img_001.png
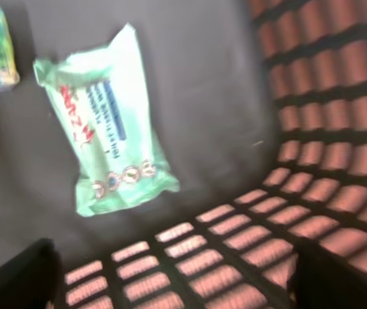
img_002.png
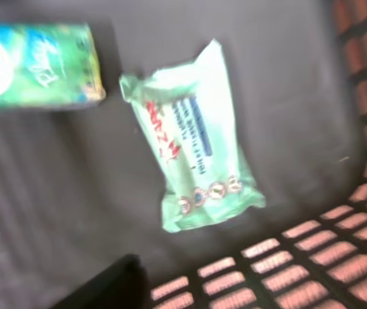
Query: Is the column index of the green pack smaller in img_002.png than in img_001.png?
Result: No
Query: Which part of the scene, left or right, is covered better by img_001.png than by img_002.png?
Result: Right
